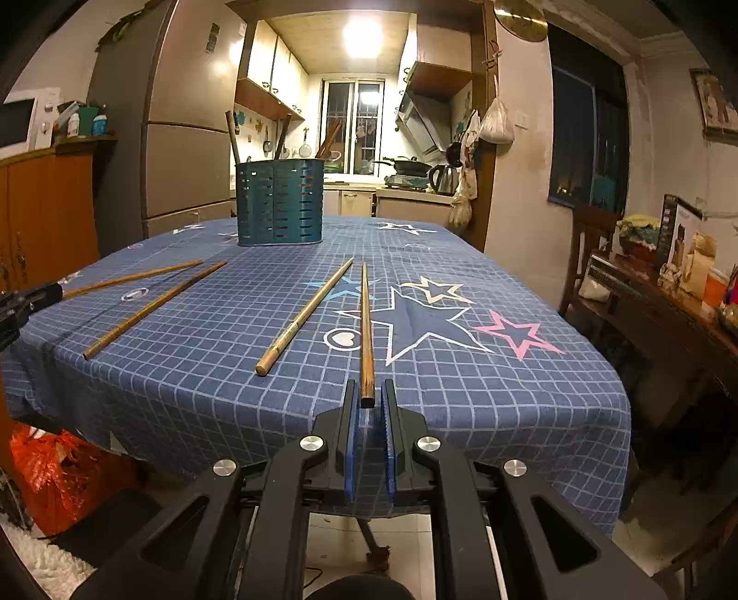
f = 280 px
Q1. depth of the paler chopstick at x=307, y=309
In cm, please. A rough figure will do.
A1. roughly 21 centimeters

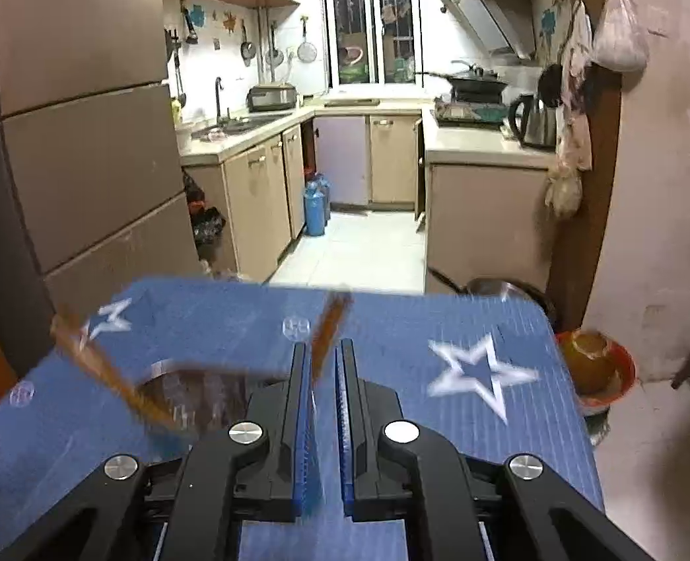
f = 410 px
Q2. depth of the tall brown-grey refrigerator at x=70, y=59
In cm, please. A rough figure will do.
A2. roughly 65 centimeters

